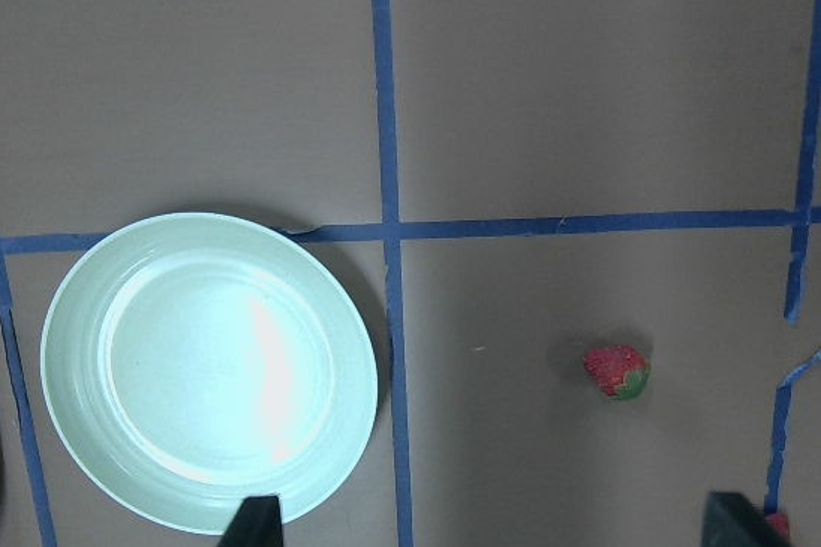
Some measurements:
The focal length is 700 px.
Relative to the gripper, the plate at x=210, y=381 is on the left.
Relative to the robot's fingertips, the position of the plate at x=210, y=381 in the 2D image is higher.
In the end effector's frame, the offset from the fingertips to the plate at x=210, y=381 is 15.8 cm left, 4.1 cm down and 26.3 cm forward.
